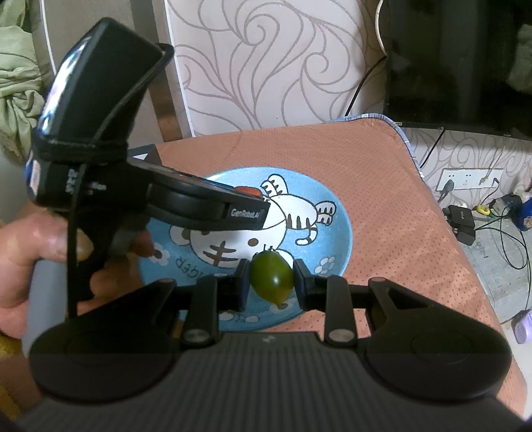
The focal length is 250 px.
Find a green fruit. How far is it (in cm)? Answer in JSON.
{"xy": [270, 275], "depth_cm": 13.2}
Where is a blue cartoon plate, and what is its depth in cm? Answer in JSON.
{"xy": [307, 225], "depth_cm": 25.7}
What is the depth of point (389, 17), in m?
0.33
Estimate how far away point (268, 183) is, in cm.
29.7
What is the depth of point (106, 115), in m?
0.07
